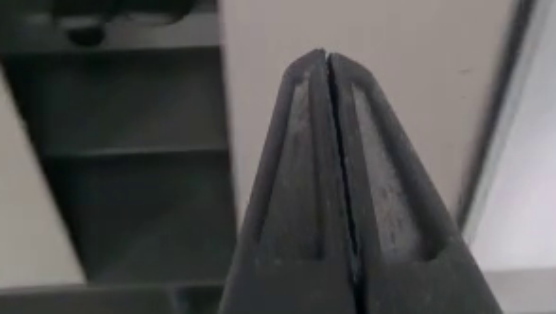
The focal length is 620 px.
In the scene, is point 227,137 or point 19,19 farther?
point 227,137

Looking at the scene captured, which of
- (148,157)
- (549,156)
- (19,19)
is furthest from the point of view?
(148,157)

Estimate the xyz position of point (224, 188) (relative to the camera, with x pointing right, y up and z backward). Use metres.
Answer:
(-0.096, -0.054, -1.092)

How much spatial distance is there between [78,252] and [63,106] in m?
0.254

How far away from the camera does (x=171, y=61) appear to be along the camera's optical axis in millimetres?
954

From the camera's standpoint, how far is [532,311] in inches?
45.74

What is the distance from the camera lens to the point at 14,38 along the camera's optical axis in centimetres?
66.0

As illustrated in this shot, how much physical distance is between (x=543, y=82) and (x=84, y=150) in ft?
1.959

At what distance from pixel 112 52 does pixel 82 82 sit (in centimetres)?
7.3

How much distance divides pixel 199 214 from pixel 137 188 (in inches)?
4.93

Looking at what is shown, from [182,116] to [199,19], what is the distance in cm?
15.4

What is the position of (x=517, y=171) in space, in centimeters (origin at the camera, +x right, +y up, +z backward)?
(32.3, -1.8, -83.2)

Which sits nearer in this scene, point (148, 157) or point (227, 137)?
point (227, 137)

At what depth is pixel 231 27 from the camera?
1.966ft

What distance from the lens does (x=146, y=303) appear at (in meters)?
1.119

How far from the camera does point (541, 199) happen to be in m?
0.889

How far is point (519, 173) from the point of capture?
0.836m

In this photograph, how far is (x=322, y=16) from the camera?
0.567 m

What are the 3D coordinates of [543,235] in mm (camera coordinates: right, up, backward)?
(411, -120, -960)

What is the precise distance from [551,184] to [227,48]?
0.517 m

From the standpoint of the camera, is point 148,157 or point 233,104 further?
point 148,157

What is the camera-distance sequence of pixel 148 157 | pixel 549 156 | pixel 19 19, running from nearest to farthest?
pixel 19 19, pixel 549 156, pixel 148 157

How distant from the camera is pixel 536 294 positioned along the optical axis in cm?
113.1
